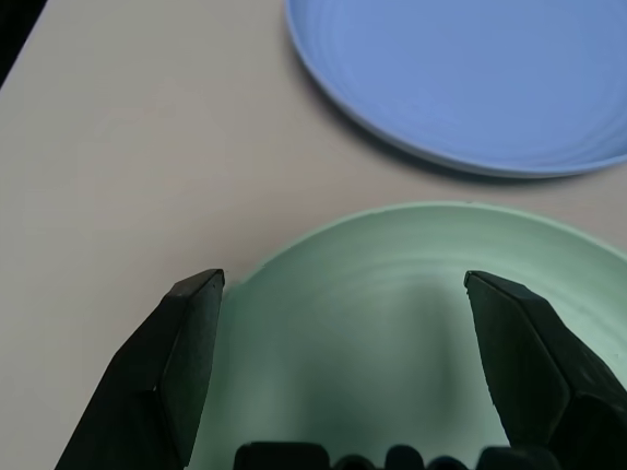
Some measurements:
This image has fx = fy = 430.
Q1. Measure the straight-line distance from the surface at (x=569, y=115) to the surface at (x=574, y=256). [cm] Format: JSON
A1. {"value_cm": 6.8}

Q2. Quick one: depth of the surface at (x=574, y=256)? [cm] Format: JSON
A2. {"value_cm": 16.3}

Q3. What depth does the camera see the surface at (x=569, y=115) at? [cm] Format: JSON
A3. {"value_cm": 18.9}

Q4. Tell me the distance between the camera and the surface at (x=365, y=244). [cm] Format: JSON
A4. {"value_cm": 16.5}

